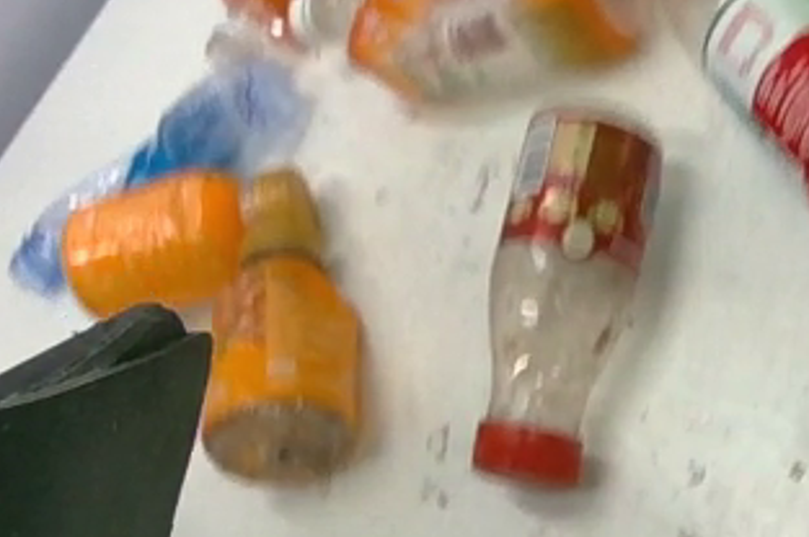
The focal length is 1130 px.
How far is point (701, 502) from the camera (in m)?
0.397
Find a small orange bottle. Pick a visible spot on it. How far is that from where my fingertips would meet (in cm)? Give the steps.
Where the fingertips would meet: at (511, 330), depth ≈ 14.9 cm
Small orange bottle: at (280, 414), depth ≈ 45.1 cm
Forward = object depth − fingertip depth = 45.1 − 14.9 = 30.2 cm
Right of the fingertips ≈ -9.9 cm
Down from the fingertips ≈ 7.1 cm
Total distance = √(forward² + right² + down²) = √(30.2² + (-9.9)² + 7.1²) = 32.6 cm
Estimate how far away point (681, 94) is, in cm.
49.4
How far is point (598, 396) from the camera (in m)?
0.439
